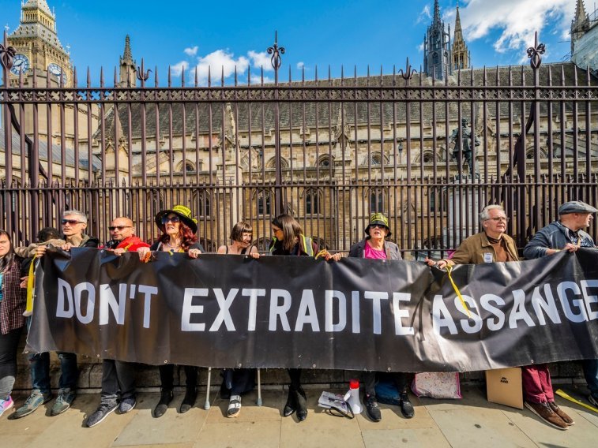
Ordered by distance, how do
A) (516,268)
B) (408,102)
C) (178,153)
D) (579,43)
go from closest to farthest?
(516,268), (408,102), (178,153), (579,43)

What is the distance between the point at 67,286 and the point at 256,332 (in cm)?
215

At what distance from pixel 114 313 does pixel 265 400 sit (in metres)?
1.89

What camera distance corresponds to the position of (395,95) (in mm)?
4611

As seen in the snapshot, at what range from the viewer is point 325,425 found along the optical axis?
9.99ft

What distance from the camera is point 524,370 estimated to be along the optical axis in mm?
3272

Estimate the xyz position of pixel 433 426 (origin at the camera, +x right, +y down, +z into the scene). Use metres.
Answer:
(1.31, 1.97, 3.01)

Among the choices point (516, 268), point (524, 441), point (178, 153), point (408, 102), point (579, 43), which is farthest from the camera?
point (579, 43)

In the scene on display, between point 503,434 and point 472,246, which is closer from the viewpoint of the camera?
point 503,434

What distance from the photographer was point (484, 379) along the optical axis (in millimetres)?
3658

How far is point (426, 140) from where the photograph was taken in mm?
17936

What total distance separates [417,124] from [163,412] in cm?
1930

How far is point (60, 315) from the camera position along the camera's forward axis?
346 centimetres

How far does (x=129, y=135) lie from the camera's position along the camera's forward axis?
4.48 m

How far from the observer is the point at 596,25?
29690 mm

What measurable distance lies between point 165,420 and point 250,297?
4.82ft

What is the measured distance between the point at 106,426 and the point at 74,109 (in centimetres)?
423

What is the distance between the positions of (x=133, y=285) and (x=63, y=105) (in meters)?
3.13

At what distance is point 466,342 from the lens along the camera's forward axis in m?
3.25

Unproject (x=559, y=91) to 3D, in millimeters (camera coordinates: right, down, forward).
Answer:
(3965, -2025, 4671)

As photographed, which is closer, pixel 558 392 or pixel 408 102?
pixel 558 392

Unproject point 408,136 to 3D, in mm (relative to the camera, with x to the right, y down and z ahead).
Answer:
(1655, -1314, 4655)
